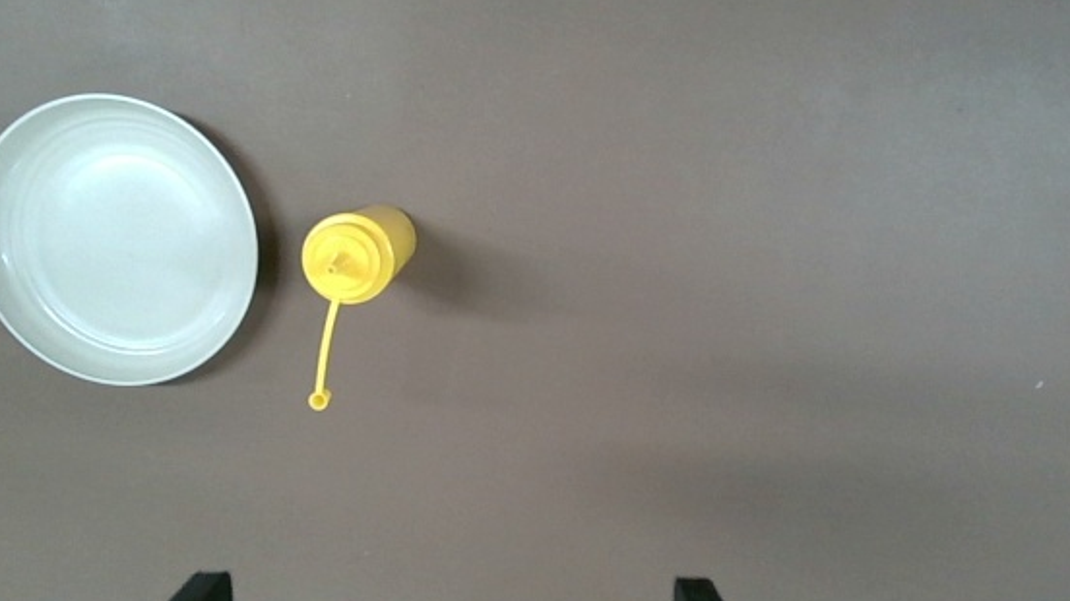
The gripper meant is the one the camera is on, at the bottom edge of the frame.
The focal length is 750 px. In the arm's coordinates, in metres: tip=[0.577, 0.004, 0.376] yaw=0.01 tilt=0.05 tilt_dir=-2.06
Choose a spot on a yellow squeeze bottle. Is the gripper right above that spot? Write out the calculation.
Yellow squeeze bottle: pixel (355, 251)
Going straight down, the gripper lands at: (501, 320)
Offset right in the image ≈ -0.069 m
Offset up in the image ≈ 0.061 m
Image right, in the arm's axes = (cos(yaw), sin(yaw)) = (cos(0.01), sin(0.01)) = (1.000, 0.010)
Image up, in the arm's axes = (-sin(yaw), cos(yaw)) = (-0.010, 1.000)
Move = offset right × image right + offset up × image up = -0.069 × (1.000, 0.010) + 0.061 × (-0.010, 1.000) = (-0.070, 0.060) m
Goal = tip + move = (0.577, 0.004) + (-0.070, 0.060) = (0.507, 0.064) m
Distance to move = √((-0.070)² + 0.060²) = 0.092 m
Lined up (within 0.02 m)? 0.092 ≥ 0.02, so no
